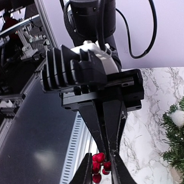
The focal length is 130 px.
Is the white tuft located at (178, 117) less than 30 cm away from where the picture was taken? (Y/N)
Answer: Y.
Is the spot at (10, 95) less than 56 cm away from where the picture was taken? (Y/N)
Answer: N.
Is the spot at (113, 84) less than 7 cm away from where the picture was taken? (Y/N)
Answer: N.
